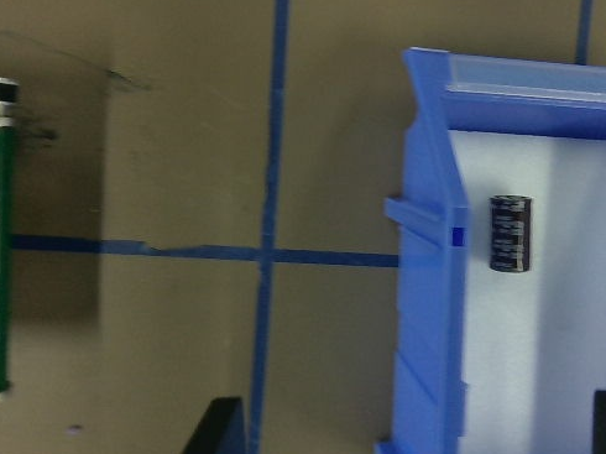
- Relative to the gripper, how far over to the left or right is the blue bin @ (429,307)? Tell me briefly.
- 23mm to the right or so.
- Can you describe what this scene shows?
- A brown surface is marked with crossing lines of blue tape. On the right is a blue bin with a pale bottom, holding a small dark cylinder that looks like a capacitor or battery. A long green rod with a black end is partly visible at the left edge, and dark gripper fingers show at the bottom.
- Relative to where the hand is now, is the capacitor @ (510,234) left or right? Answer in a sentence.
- I'm going with right.
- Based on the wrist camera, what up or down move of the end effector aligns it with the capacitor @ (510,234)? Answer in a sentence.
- Go 4mm up.
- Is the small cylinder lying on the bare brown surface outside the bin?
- No, it's inside the bin.
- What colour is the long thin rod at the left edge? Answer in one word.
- Green
